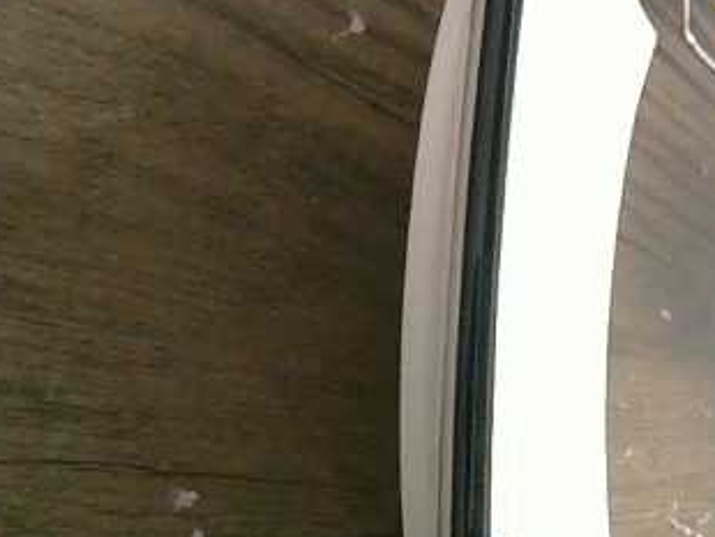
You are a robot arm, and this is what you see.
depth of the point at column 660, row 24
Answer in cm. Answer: 34.6 cm
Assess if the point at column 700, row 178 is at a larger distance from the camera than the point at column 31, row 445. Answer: Yep
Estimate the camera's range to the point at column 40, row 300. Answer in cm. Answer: 14.7 cm
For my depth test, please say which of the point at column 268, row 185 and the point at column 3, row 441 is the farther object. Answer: The point at column 268, row 185
